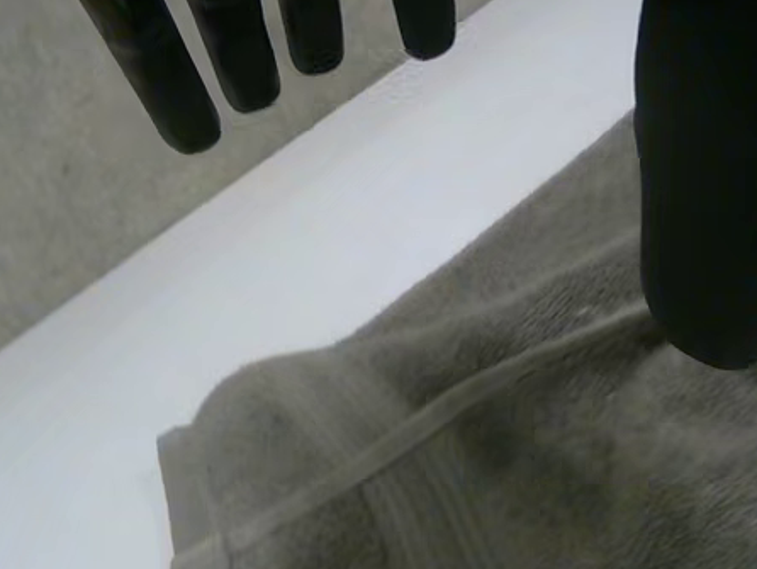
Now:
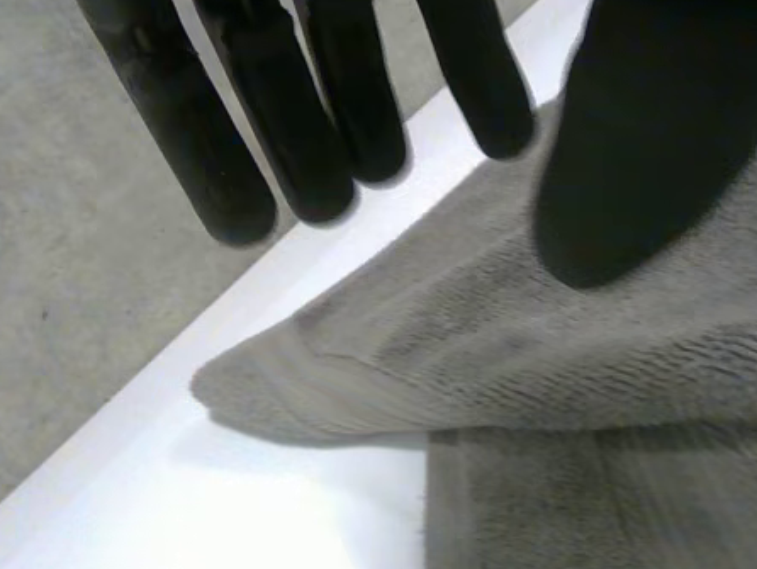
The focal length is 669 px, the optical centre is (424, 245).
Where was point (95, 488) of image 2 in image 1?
[114, 337]
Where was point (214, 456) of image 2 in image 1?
[246, 315]
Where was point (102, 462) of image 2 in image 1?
[118, 316]
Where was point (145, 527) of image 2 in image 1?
[175, 371]
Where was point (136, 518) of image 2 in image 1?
[164, 364]
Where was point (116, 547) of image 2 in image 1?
[144, 386]
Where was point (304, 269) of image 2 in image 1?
[332, 161]
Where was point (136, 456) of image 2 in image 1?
[157, 312]
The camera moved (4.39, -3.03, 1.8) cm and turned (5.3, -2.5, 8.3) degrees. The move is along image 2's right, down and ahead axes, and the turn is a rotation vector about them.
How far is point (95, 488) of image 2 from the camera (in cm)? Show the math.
Same point in image 1: (114, 337)
Lens distortion: small
Corrected for the turn = (114, 337) rotated by (-5.3, 2.5, -8.3) degrees = (164, 441)
Parallax in x = 164 - 95 = 69 px
Pixels from centre = 164 - 424 = -260 px
Depth = (focal length * move right - pixels from centre * move ahead) / parallax = (669 * 4.39 - (-260) * 1.8) / 69 = (2936.91 - (-468)) / 69 = 3404.91 / 69 = 49.3 cm
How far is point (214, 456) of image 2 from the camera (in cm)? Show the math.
Same point in image 1: (246, 315)
Lens distortion: small
Corrected for the turn = (246, 315) rotated by (-5.3, 2.5, -8.3) degrees = (291, 400)
Parallax in x = 291 - 214 = 77 px
Pixels from centre = 291 - 424 = -133 px
Depth = (focal length * move right - pixels from centre * move ahead) / parallax = (669 * 4.39 - (-133) * 1.8) / 77 = (2936.91 - (-239.4)) / 77 = 3176.31 / 77 = 41.3 cm
